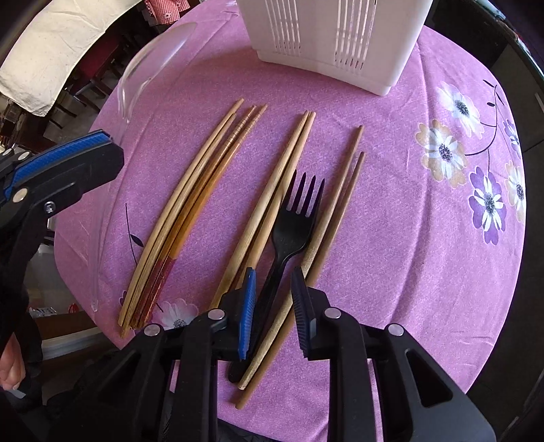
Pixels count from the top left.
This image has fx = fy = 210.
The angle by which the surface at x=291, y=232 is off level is 2 deg.
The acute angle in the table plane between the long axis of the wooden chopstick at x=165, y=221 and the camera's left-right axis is 59 deg.
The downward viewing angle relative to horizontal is 79 deg.
